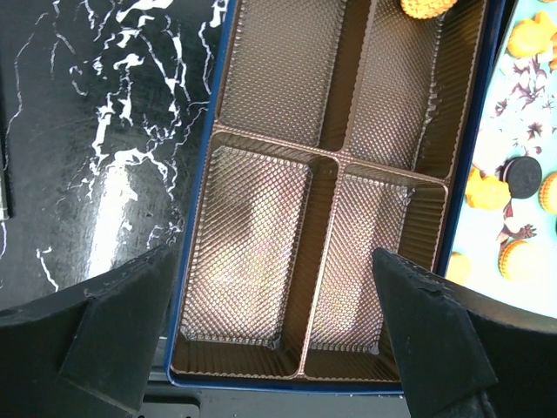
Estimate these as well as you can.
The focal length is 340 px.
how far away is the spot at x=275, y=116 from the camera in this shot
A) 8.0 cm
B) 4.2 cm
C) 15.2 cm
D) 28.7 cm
D
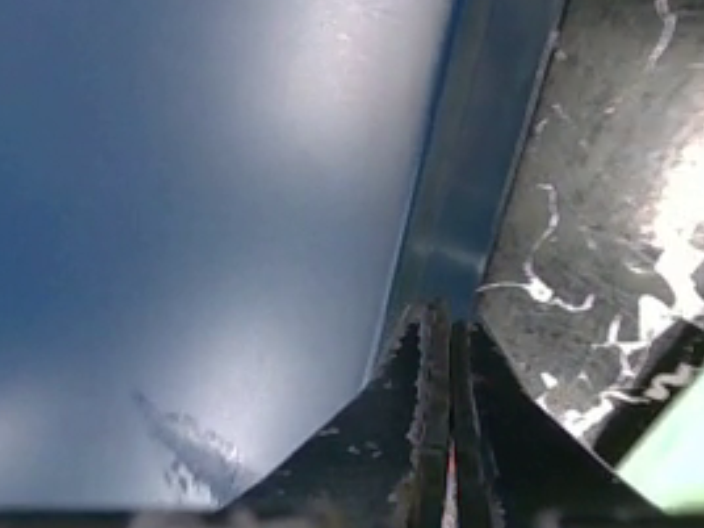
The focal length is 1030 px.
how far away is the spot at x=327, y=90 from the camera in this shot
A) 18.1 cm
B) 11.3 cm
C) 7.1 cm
A
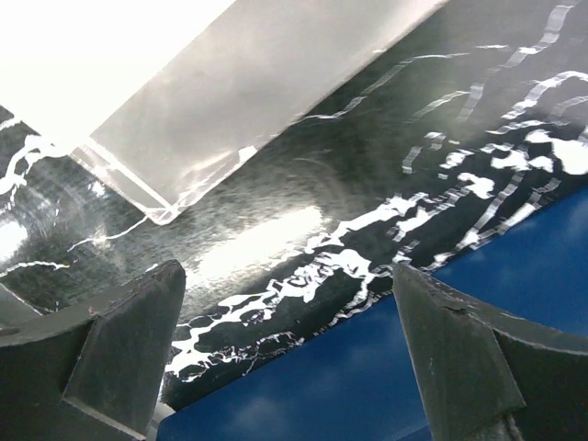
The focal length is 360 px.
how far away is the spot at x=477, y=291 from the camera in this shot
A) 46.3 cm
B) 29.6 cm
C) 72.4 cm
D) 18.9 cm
D
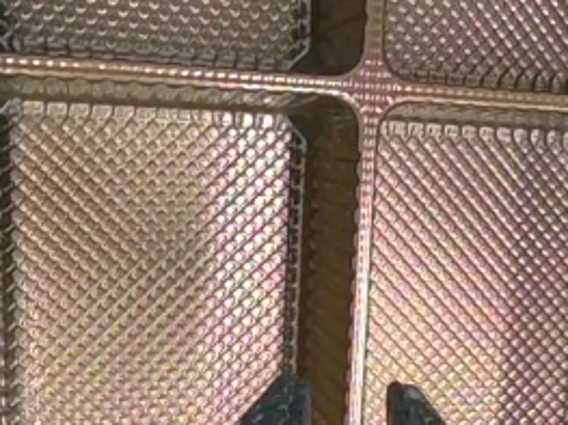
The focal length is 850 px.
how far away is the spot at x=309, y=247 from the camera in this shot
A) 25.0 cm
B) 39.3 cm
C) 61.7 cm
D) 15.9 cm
A
